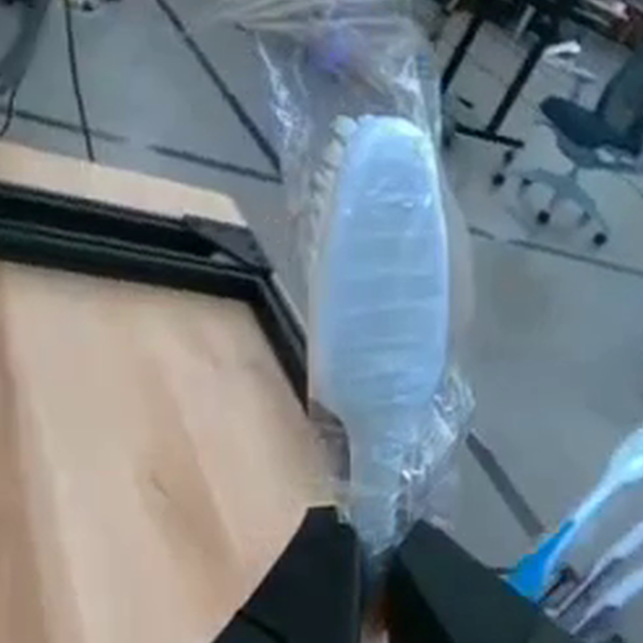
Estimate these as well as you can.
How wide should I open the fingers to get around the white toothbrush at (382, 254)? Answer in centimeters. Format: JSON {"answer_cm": 1.5}
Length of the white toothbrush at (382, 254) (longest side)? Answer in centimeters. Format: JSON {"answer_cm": 4.8}
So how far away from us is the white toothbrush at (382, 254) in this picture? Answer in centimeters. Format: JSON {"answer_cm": 9.5}
